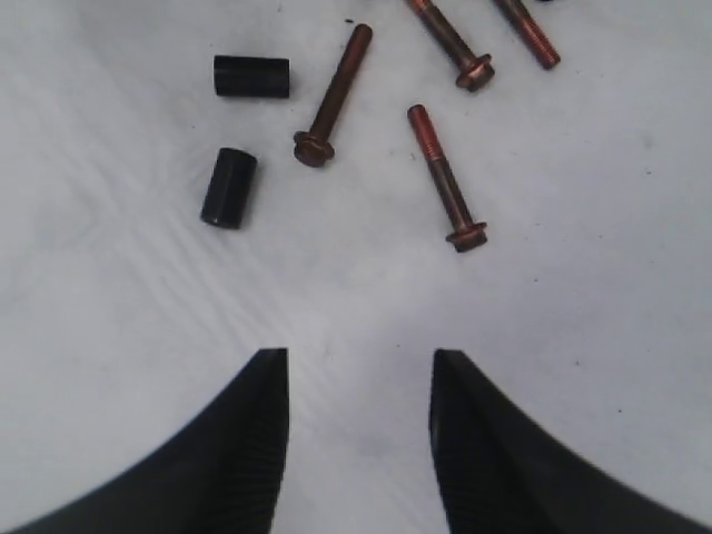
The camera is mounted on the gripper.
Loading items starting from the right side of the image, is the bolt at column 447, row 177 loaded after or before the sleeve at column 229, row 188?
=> Before
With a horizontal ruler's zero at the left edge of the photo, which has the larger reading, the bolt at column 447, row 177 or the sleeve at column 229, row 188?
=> The bolt
